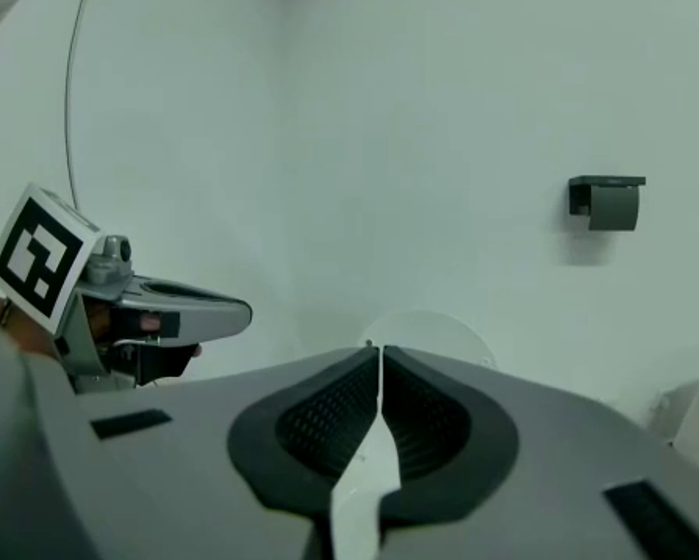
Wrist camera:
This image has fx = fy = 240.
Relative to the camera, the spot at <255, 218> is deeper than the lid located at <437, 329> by 44 cm.
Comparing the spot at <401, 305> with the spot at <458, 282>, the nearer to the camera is the spot at <458, 282>.
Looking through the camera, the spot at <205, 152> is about 68 cm away.
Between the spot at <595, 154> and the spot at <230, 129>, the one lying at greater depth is the spot at <230, 129>.
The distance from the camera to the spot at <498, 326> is 65 cm.
